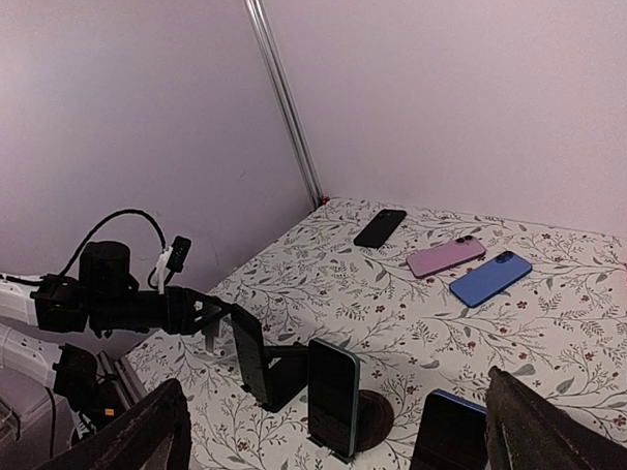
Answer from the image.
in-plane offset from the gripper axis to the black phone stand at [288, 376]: left by 6.6 cm, then down by 33.4 cm
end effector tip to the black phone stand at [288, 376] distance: 44.2 cm
